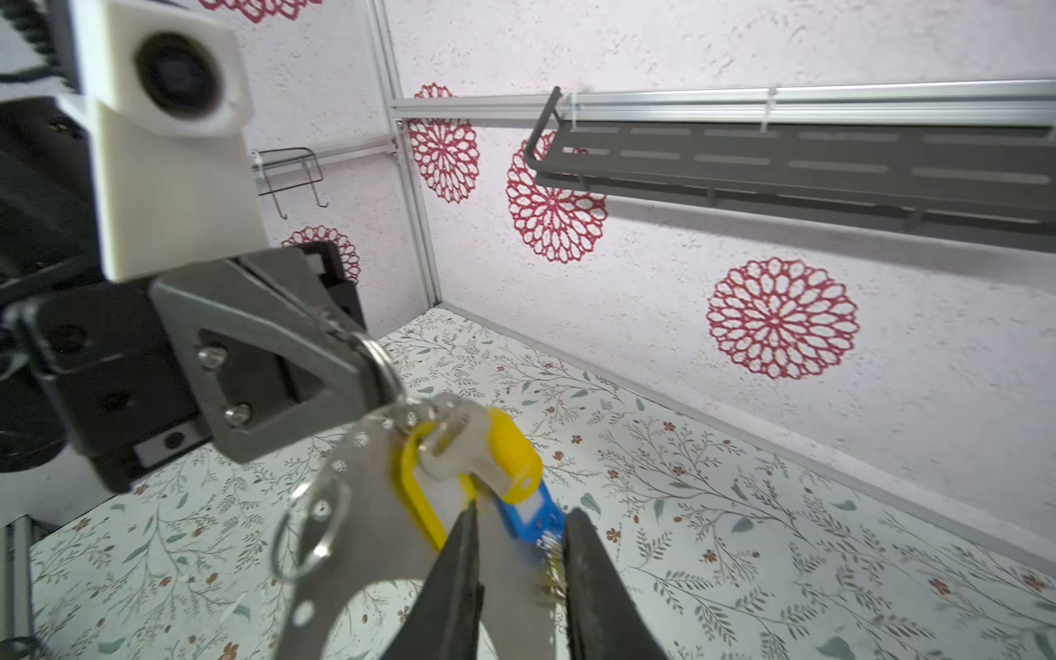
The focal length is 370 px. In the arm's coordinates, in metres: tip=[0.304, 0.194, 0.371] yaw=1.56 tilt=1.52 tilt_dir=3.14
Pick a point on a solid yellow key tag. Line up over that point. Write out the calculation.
Solid yellow key tag: pixel (515, 457)
Where the gripper would land: below the picture
Gap right in the picture ~ -0.003 m
Gap up in the picture ~ 0.029 m
Picture right, in the arm's axes = (cos(yaw), sin(yaw)) = (cos(1.56), sin(1.56)) = (0.011, 1.000)
Picture up, in the arm's axes = (-sin(yaw), cos(yaw)) = (-1.000, 0.011)
Move = gap right * picture right + gap up * picture up = -0.003 * (0.011, 1.000) + 0.029 * (-1.000, 0.011) = (-0.029, -0.003) m
Target = tip + move = (0.304, 0.194) + (-0.029, -0.003) = (0.275, 0.191) m
Length of the move = sqrt((-0.029)**2 + (-0.003)**2) = 0.029 m
Lined up before moving (within 0.02 m)? 0.029 >= 0.02, so no
